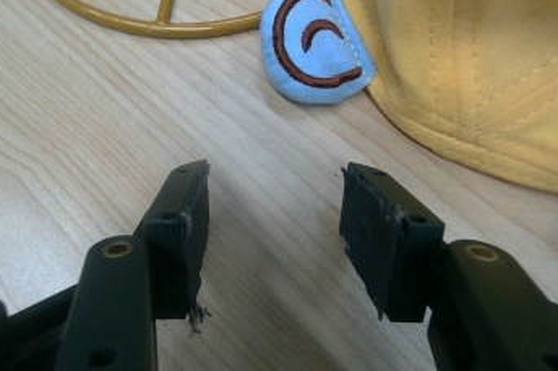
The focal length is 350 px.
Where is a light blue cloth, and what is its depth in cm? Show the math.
Location: (318, 75)
Opposite edges: (266, 66), (352, 23)
Size in the image = sqrt((352 - 266)**2 + (66 - 23)**2) = 96 px
Physical size ~ 3.5 cm
Distance from the camera = focal length * physical size / size in the image = 350 * 3.5 / 96 = 12.8 cm
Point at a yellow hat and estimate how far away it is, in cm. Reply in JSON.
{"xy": [477, 42], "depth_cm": 9.9}
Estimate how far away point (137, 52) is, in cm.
13.7
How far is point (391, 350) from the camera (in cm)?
9.9
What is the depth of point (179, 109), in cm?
12.8
